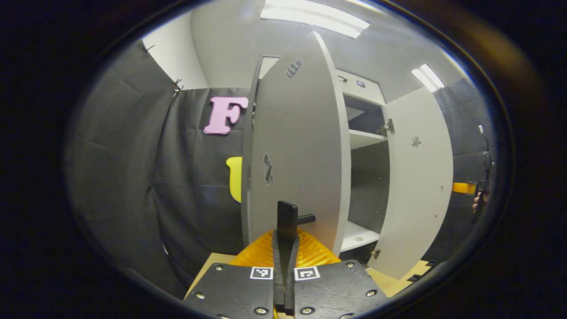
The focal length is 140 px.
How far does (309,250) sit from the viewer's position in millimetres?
89

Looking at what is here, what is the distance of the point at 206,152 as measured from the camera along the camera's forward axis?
646mm

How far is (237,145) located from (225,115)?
7.97 inches

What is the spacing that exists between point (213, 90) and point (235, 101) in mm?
208

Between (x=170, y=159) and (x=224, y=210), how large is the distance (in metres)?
0.441

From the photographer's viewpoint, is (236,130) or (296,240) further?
(236,130)

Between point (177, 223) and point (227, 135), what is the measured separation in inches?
25.11

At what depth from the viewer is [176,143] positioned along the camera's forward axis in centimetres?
61.8

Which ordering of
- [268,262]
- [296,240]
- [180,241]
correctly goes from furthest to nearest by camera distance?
[180,241] > [296,240] > [268,262]

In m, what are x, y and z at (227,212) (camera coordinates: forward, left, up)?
(0.629, 0.274, -0.289)

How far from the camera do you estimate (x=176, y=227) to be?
549 millimetres

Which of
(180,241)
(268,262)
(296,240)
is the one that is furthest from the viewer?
(180,241)

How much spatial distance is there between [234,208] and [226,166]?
0.238 meters

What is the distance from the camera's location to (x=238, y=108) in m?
0.720

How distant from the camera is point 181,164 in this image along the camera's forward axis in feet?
2.018

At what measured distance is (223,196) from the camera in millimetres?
636

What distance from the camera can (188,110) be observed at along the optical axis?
64.3 centimetres

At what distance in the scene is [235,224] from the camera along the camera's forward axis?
2.051ft

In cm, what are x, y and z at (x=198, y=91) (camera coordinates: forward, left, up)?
(66.4, 52.2, 49.4)

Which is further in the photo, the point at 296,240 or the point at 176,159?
the point at 176,159

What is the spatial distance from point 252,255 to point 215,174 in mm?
642

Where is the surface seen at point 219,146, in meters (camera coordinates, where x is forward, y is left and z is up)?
(0.660, 0.321, 0.081)

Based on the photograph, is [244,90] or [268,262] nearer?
[268,262]
